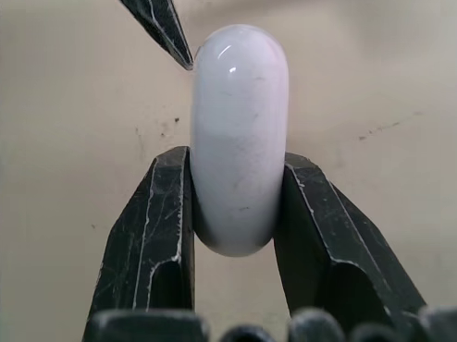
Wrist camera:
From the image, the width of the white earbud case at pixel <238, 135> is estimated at 2 cm.
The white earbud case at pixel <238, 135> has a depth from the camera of 7 cm.
